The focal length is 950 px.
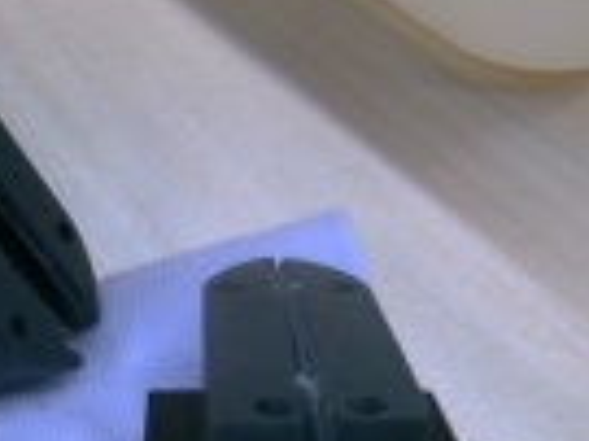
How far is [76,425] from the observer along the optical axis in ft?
0.324

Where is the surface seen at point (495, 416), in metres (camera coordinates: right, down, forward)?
(0.027, 0.027, 0.129)

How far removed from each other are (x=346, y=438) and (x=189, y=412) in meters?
0.014

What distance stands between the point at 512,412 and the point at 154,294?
2.07 inches

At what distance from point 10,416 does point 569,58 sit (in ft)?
0.342

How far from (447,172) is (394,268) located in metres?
0.020

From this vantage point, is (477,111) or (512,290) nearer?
(512,290)

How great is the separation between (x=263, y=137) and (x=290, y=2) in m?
0.033

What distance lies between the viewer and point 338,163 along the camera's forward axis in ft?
0.516

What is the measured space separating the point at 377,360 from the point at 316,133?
0.082 meters

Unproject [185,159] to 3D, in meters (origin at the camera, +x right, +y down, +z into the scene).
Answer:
(-0.019, -0.010, 0.160)

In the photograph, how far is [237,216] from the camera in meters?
0.152

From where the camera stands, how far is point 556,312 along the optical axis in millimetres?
139

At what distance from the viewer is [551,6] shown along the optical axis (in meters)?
0.148

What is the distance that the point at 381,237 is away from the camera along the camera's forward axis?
14.8cm

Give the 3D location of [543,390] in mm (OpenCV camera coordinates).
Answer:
(33, 23, 131)

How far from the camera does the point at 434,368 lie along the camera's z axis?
0.134m

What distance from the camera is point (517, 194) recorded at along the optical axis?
0.152 meters

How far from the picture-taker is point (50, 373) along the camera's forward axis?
0.321 ft
